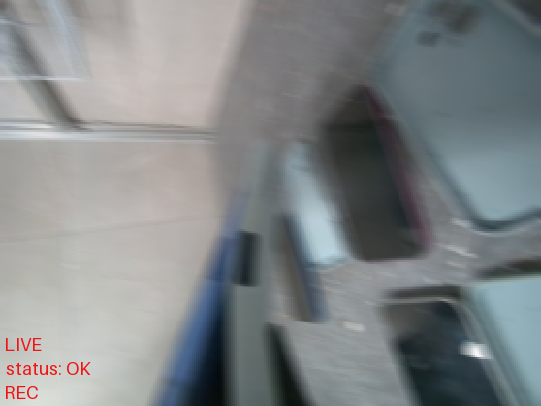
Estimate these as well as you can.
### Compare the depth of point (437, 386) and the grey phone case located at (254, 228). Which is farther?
Point (437, 386)

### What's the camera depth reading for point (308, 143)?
Around 0.301 metres

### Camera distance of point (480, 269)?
Around 0.154 metres

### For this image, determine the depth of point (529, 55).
Around 0.128 metres

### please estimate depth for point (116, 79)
Around 0.545 metres

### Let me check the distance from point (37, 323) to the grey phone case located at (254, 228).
Around 0.784 metres

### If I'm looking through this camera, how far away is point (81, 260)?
Around 0.606 metres

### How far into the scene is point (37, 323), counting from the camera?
Around 0.539 metres

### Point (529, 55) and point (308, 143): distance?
Around 0.194 metres

